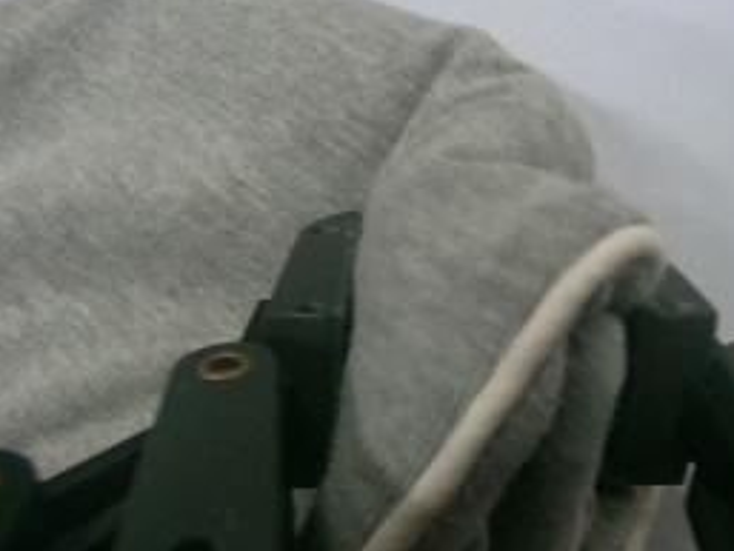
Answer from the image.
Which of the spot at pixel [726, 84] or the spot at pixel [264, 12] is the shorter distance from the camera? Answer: spot at pixel [726, 84]
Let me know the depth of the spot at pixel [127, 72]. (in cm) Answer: 16
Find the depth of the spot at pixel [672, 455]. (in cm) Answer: 7
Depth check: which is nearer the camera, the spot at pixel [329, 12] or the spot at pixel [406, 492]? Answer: spot at pixel [406, 492]
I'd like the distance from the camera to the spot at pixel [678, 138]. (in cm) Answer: 12
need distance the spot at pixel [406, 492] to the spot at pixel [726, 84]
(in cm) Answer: 11
